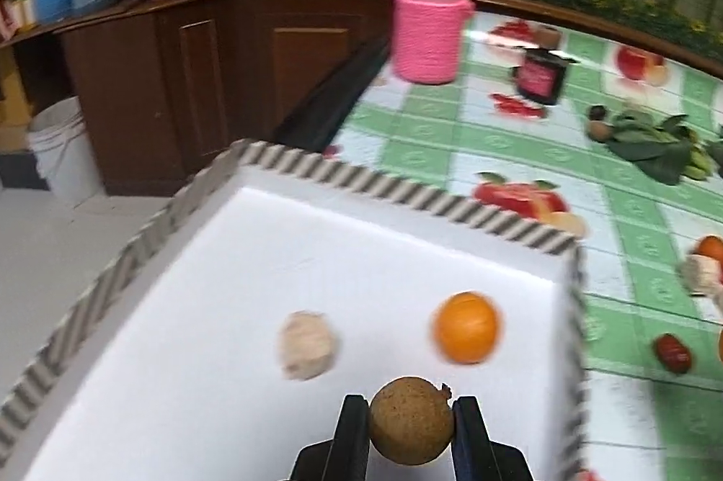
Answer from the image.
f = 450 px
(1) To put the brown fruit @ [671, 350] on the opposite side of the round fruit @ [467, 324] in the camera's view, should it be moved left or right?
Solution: Left
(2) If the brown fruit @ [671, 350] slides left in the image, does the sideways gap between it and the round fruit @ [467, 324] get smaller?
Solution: Yes
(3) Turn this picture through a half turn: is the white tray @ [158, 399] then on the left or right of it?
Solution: Right
